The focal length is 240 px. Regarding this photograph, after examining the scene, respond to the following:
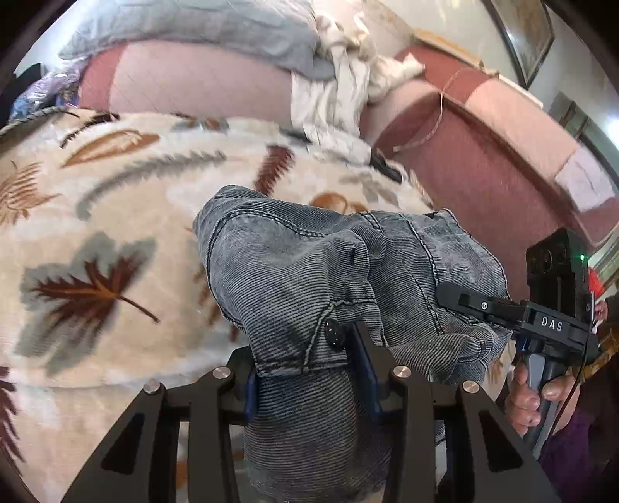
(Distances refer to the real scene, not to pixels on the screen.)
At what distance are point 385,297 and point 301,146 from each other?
1.484 feet

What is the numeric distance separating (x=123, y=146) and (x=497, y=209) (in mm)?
876

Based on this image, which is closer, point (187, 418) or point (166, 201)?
point (187, 418)

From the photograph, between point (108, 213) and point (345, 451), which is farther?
point (108, 213)

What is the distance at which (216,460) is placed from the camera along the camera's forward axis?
40 mm

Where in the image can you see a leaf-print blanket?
(96,271)

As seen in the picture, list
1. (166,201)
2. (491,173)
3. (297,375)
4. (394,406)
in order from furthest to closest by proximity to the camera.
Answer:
(491,173), (166,201), (297,375), (394,406)

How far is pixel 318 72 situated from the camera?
436 mm

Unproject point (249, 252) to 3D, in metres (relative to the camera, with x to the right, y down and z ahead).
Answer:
(-0.029, -0.007, 0.114)

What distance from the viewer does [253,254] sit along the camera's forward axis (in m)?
0.113

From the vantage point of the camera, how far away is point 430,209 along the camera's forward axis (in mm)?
552

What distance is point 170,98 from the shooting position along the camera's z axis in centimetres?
32.7

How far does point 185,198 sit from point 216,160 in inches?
4.19

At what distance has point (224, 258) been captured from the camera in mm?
118

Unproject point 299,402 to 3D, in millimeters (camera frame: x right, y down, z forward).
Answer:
(-4, 55, 85)

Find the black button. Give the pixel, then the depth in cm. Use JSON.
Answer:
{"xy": [335, 335], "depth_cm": 10.1}

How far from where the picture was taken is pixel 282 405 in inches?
3.32

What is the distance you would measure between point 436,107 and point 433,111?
0.072 ft

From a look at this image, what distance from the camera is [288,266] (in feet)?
0.364
